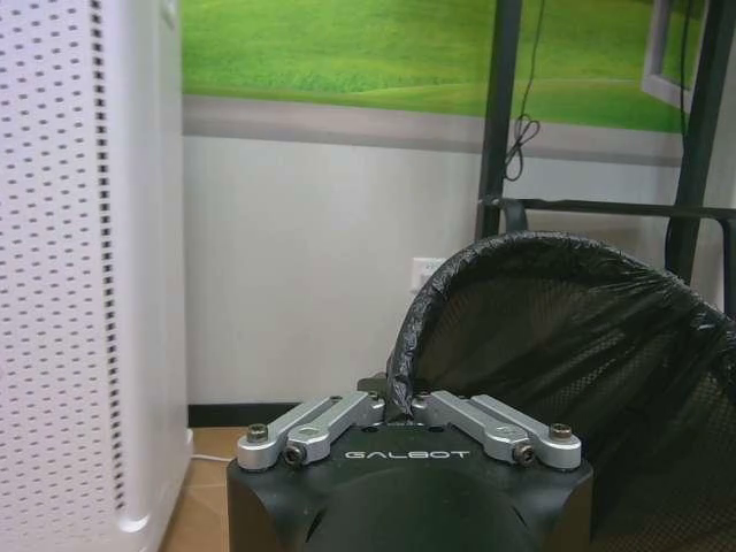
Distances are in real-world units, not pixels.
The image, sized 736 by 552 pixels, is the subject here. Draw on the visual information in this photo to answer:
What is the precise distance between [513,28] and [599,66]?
0.33 metres

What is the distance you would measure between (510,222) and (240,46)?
0.68 m

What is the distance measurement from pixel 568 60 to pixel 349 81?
1.763ft

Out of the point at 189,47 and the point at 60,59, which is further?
the point at 189,47

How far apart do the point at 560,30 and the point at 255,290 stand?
0.95 m

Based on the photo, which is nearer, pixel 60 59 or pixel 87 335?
pixel 60 59

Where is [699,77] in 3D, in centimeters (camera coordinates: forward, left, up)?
(104.2, -76.5, 47.9)

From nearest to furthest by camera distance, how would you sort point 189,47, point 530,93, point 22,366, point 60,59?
point 60,59 → point 22,366 → point 189,47 → point 530,93

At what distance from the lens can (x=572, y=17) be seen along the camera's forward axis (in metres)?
1.06

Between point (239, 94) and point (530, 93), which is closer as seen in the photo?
point (239, 94)

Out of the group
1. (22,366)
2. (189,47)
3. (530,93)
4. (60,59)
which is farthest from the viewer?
(530,93)

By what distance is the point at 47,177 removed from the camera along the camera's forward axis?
1.599 ft

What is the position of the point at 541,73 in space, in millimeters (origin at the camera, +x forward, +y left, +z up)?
(1079, -410, 506)

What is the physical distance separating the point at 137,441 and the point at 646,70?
4.415ft

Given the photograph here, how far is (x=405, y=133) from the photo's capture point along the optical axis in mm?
1058

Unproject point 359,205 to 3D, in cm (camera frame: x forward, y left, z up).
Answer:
(107.3, 2.5, 18.5)

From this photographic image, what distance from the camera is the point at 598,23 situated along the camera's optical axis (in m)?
1.08

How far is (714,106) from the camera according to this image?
3.394 ft

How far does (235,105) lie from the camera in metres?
0.99

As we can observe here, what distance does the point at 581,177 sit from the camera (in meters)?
1.15

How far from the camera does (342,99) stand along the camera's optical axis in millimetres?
1022

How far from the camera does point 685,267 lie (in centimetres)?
109.8

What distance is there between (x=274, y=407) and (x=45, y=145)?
2.617 ft
